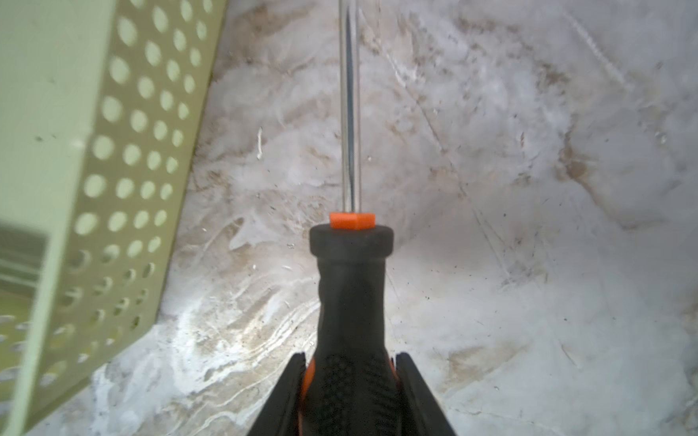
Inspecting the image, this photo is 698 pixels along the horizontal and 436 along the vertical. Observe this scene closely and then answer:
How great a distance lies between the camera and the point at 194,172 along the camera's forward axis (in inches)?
7.02

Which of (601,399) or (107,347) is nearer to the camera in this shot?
(107,347)

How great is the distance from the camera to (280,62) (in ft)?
0.581

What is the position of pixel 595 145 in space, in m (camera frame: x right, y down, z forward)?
(0.170, -0.047, 0.181)

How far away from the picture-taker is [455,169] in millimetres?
180

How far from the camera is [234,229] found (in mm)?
180

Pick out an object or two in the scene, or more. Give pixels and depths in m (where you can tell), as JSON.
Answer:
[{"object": "bin", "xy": [112, 153], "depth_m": 0.113}, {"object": "screwdriver", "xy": [351, 268]}, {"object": "table", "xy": [511, 185], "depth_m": 0.181}]

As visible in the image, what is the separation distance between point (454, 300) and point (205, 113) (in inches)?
8.10

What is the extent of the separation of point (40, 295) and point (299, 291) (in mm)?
116

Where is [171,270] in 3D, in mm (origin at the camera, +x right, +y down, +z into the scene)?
(-119, 33, 180)

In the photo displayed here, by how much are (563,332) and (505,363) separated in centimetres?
4.5

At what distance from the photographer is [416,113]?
179mm

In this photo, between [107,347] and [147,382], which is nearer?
[107,347]

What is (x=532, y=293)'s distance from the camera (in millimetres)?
183

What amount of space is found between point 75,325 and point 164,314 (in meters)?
0.068

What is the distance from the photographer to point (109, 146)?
0.111 metres

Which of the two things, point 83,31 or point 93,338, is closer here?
point 93,338

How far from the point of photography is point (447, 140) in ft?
0.590
